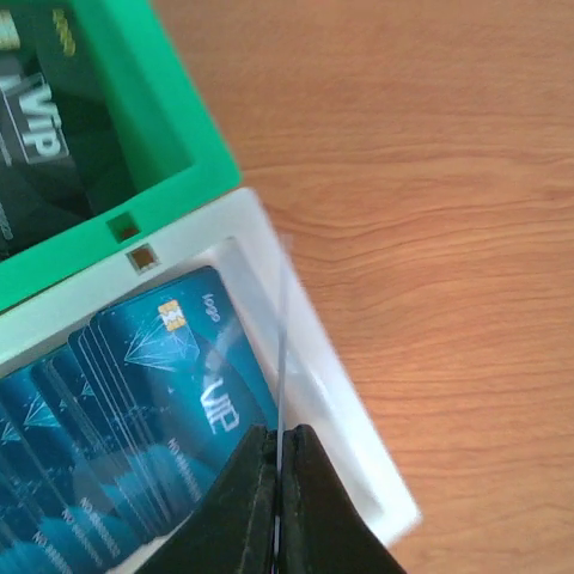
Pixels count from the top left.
Operator: To slide the dark grey card marked LOGO toward the centre of the photo, which side of it should I push, left or right?
Robot: left
Operator: If this photo were rotated 90 degrees counterclockwise, would the dark grey card marked LOGO end up nearer the bottom or top?
Robot: bottom
